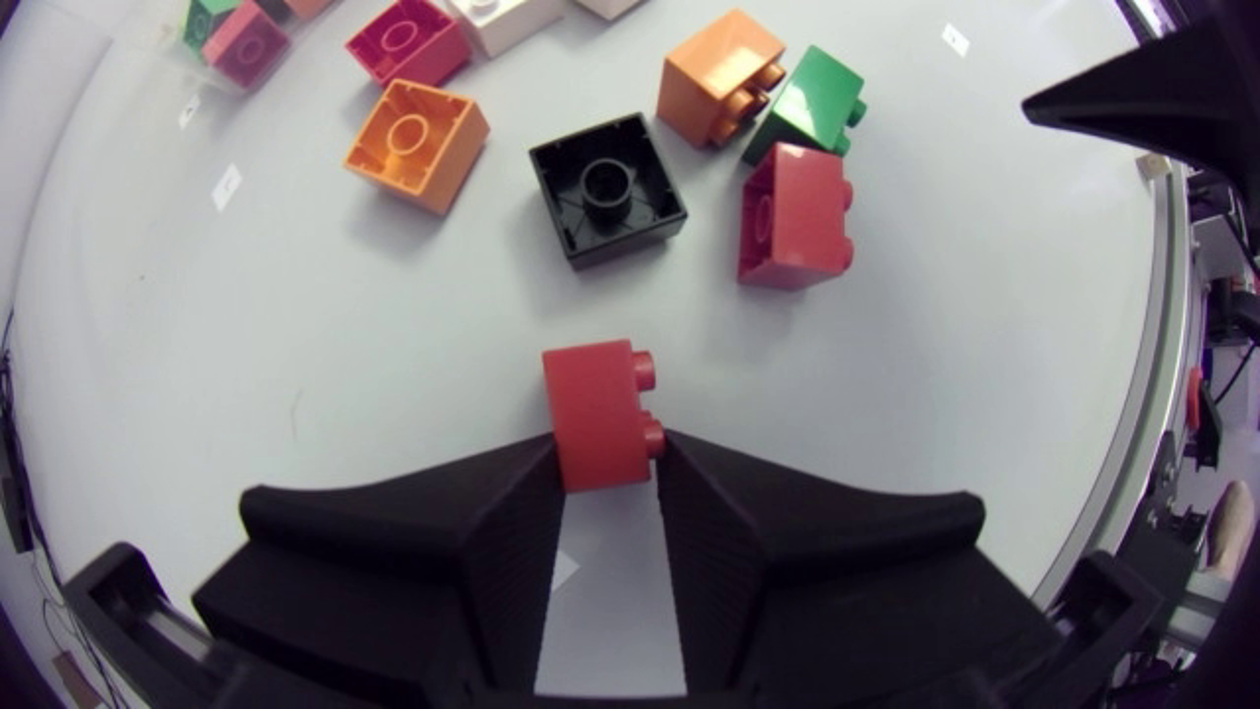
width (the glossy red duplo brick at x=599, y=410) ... 0.019 m
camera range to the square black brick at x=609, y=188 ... 0.116 m
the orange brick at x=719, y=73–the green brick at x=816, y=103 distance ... 0.027 m
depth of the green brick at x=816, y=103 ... 0.099 m
